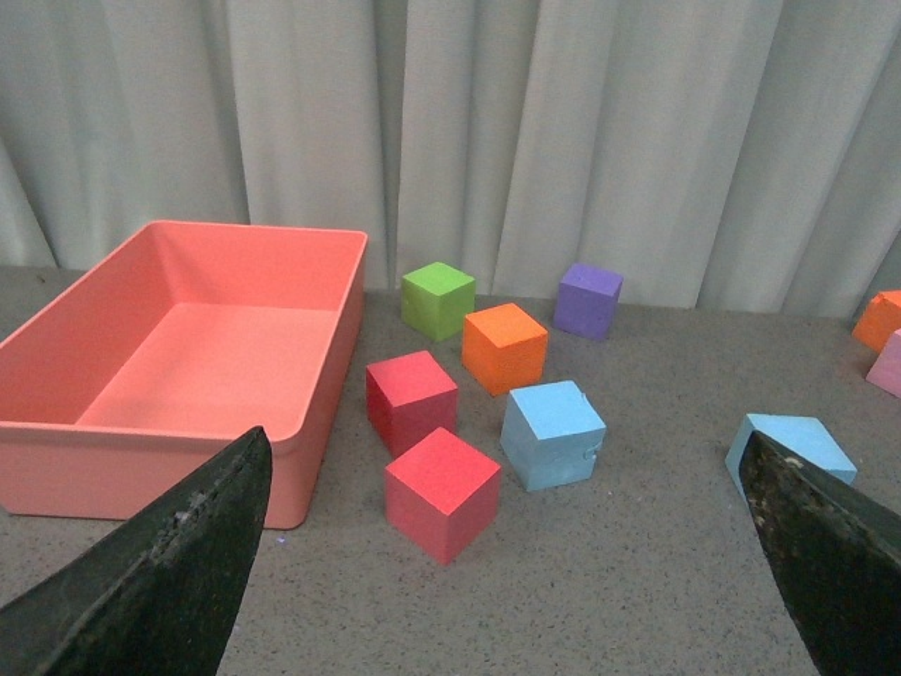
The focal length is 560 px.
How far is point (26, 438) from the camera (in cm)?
35.4
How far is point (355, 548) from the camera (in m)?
0.40
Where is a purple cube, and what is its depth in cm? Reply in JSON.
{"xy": [589, 289], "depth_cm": 62.9}
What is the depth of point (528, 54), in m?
0.58
